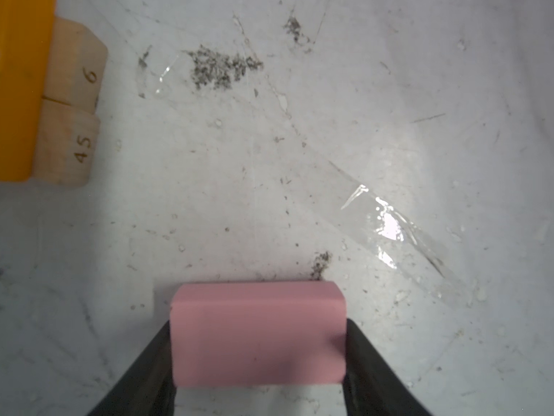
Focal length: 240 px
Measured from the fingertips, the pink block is 0.016 metres away.
